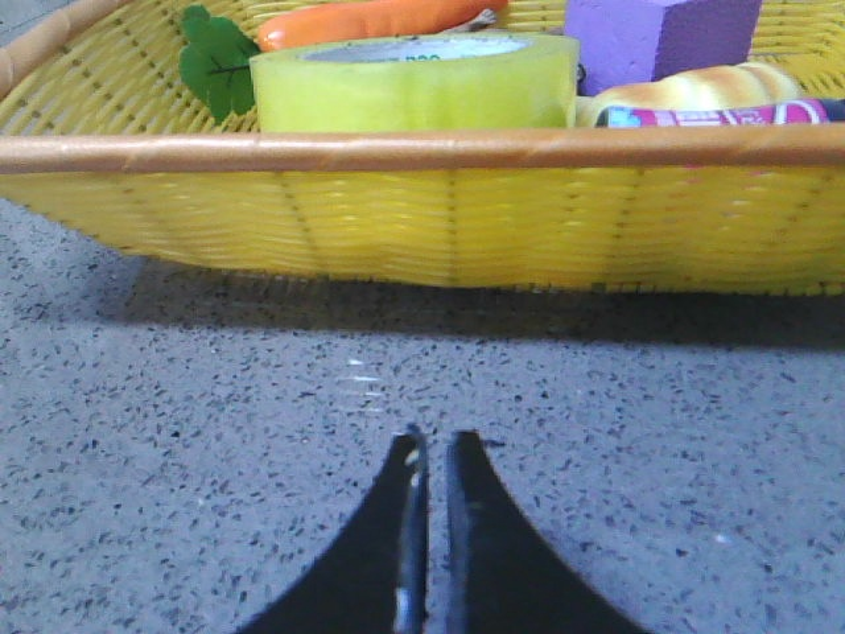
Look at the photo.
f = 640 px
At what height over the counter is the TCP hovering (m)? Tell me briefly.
To bring its tips level with the counter, the hand must descend 0.039 m.

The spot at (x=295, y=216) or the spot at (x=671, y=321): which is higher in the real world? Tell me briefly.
The one that's higher is the spot at (x=295, y=216).

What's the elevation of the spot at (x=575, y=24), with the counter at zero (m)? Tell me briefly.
The spot at (x=575, y=24) is 0.045 m above the counter.

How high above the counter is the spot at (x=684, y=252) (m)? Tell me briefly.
Relative to the counter, the height of the spot at (x=684, y=252) is 0.032 m.

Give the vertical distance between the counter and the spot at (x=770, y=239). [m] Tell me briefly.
Measured up from the counter, the spot at (x=770, y=239) is at 0.039 m.

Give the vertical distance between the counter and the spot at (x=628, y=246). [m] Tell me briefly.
Relative to the counter, the height of the spot at (x=628, y=246) is 0.035 m.

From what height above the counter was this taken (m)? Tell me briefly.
The lens's height over the counter is 0.136 m.

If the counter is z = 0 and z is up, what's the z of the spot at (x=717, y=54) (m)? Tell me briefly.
Relative to the counter, the height of the spot at (x=717, y=54) is 0.038 m.

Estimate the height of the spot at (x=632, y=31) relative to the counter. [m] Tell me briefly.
Measured up from the counter, the spot at (x=632, y=31) is at 0.051 m.

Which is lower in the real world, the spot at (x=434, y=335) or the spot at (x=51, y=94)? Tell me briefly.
The one that's lower is the spot at (x=434, y=335).

